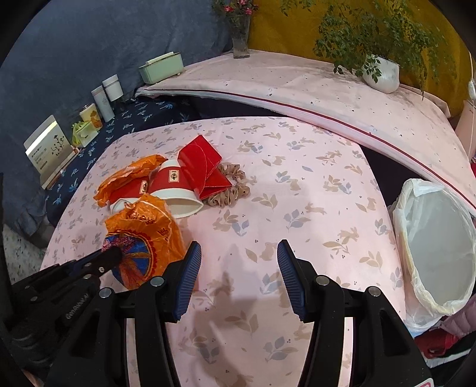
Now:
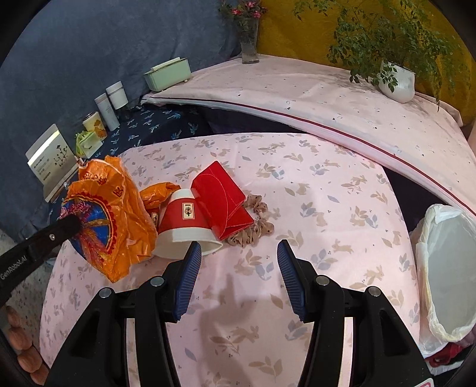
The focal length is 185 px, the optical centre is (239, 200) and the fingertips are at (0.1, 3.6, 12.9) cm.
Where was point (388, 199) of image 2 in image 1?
[363, 170]
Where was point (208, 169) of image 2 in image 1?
[193, 141]
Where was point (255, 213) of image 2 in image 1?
[234, 179]
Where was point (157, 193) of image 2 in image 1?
[147, 161]
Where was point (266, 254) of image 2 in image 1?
[242, 213]
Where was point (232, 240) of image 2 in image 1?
[212, 200]
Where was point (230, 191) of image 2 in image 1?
[209, 155]
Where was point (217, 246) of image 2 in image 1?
[198, 206]
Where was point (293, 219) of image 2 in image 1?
[269, 184]
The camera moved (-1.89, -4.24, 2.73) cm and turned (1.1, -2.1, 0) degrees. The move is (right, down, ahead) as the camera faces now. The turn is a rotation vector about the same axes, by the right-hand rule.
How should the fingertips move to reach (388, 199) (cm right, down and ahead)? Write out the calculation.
Same point in image 1: (363, 170)
Lens distortion: too large to triangulate
Depth ≈ 22.3 cm
Right of the camera ≈ 23.8 cm
Down from the camera ≈ -0.2 cm
Offset = (right, down, depth) - fingertips = (23.8, -0.2, 22.3) - (0.1, 3.6, 12.9) = (23.7, -3.8, 9.4) cm
Between the fingers? no
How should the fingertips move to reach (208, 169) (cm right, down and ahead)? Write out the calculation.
Same point in image 1: (193, 141)
Lens distortion: too large to triangulate
Depth ≈ 23.4 cm
Right of the camera = (x - centre x) · depth / focal length = (208 - 239) · 23.4 / 185 = -3.9 cm
Down from the camera = (y - centre y) · depth / focal length = (169 - 200) · 23.4 / 185 = -3.9 cm
Offset = (right, down, depth) - fingertips = (-3.9, -3.9, 23.4) - (0.1, 3.6, 12.9) = (-4.0, -7.5, 10.5) cm
Between the fingers? no
